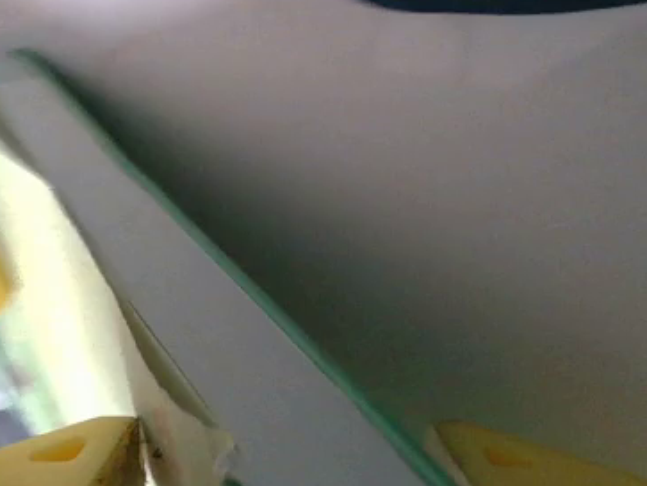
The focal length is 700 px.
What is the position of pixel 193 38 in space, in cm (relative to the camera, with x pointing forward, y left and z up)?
(10.5, 2.0, 3.1)

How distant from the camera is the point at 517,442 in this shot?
8.5cm

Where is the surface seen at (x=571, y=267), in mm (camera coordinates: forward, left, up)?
(79, -27, -3)

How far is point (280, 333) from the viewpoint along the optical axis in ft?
0.254

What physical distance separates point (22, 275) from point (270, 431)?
0.278ft

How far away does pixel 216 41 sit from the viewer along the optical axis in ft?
0.332

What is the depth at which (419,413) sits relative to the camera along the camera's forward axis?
0.357 ft

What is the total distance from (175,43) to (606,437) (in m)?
0.082

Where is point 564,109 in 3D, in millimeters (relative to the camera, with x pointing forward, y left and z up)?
(71, -24, 13)

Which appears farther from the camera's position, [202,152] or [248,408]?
[202,152]

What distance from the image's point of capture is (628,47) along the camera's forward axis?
6.4 centimetres

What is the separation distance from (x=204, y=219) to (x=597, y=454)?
72 millimetres

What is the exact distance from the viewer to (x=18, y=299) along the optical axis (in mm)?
144

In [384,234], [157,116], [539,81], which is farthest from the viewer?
[157,116]

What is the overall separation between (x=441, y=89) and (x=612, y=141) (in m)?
0.019

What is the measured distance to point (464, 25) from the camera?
0.074 metres

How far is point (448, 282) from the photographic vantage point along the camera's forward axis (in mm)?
92

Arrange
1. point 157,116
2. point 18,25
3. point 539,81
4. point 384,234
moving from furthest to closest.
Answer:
point 18,25, point 157,116, point 384,234, point 539,81

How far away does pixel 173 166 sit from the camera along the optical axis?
12.4 cm

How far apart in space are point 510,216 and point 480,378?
26 mm

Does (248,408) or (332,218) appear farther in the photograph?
(332,218)
